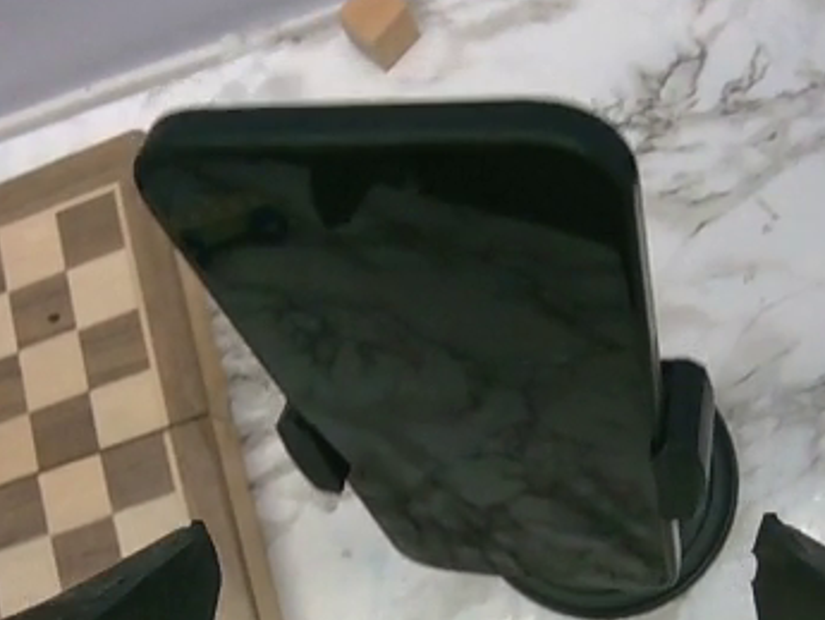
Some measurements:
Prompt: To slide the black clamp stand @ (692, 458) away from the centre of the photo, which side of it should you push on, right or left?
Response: left

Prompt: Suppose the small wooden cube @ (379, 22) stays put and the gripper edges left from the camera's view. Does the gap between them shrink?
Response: yes

